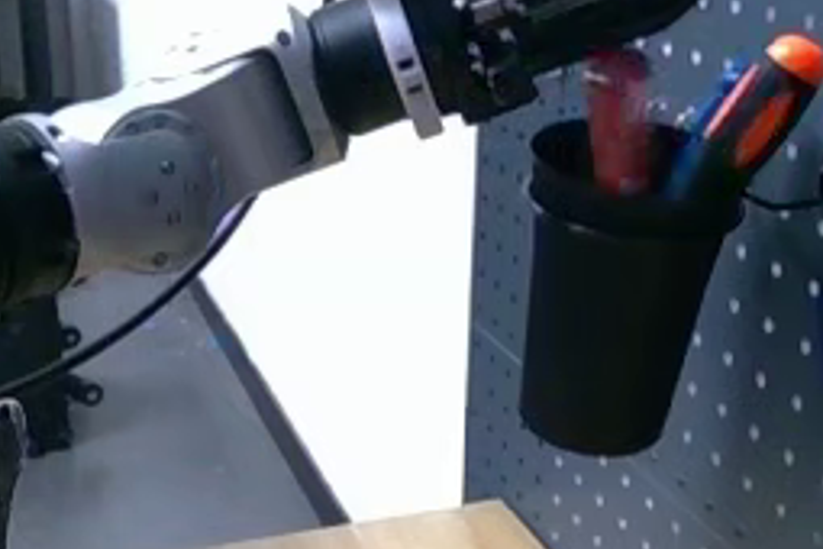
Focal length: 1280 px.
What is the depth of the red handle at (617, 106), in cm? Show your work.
Real size: about 4.9 cm
Opposite edges: (614, 53), (622, 192)
Size in the image = sqrt((622 - 614)^2 + (192 - 53)^2) = 139 px
Depth = focal length * real size / size in the image = 1280 * 4.9 / 139 = 45.1 cm
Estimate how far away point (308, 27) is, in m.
0.441
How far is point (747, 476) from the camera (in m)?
0.555
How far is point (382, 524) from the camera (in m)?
0.774
